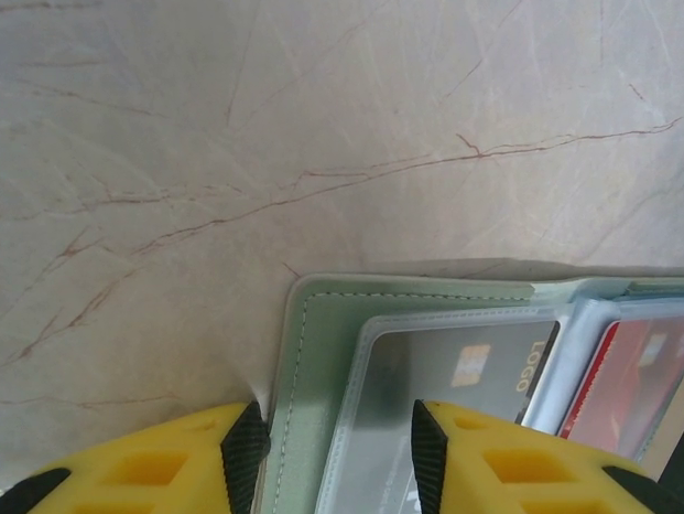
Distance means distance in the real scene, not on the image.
A straight line from pixel column 577, row 18 to pixel column 529, row 97 would be 17 millimetres long.
From the viewpoint of this photo, pixel column 486, row 104 is 85 millimetres away.
In the real scene, pixel column 138, row 148 and pixel column 292, row 271 are separated by 34 millimetres, point to point.
